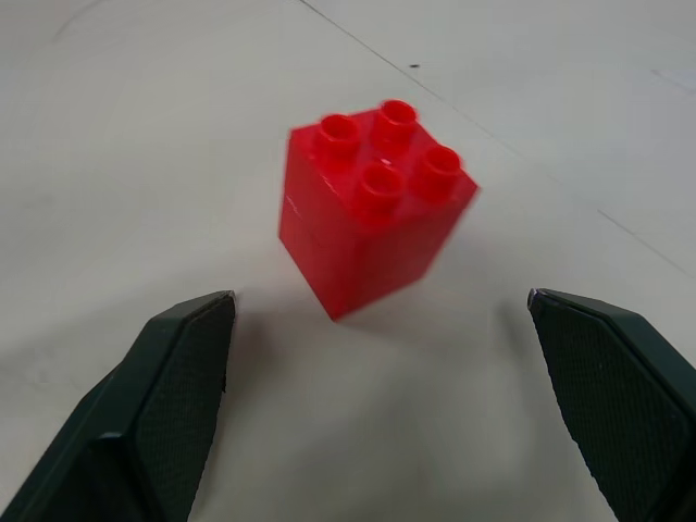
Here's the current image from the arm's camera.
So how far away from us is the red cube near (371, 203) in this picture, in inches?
3.2in
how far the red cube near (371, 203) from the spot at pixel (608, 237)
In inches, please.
4.3in
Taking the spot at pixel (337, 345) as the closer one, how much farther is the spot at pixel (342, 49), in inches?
3.2in
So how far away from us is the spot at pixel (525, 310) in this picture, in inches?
4.7in
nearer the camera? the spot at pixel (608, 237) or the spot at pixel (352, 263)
the spot at pixel (352, 263)
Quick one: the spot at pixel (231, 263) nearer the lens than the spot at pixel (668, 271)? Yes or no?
yes
